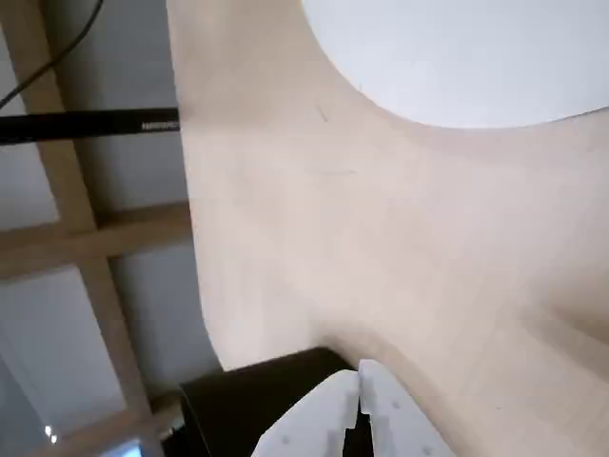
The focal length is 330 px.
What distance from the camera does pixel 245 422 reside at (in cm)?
14.6

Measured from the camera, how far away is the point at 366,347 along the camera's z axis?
6.83 inches
